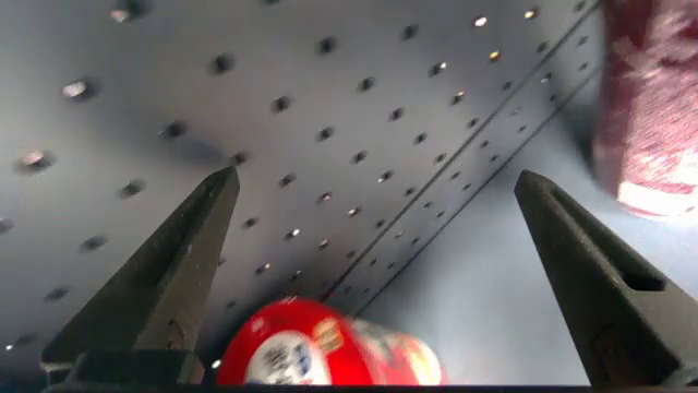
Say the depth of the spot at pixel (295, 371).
160mm.
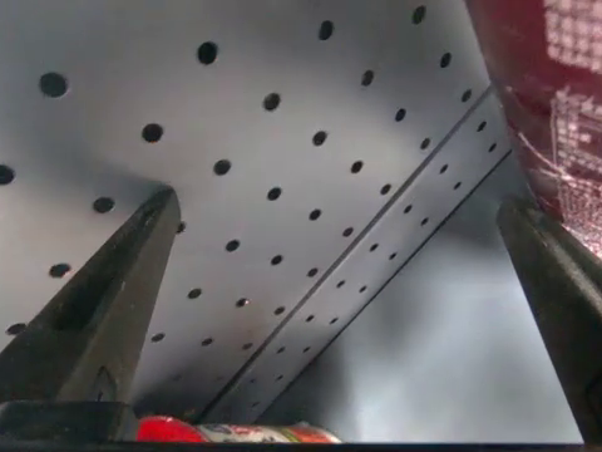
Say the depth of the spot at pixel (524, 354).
186mm.
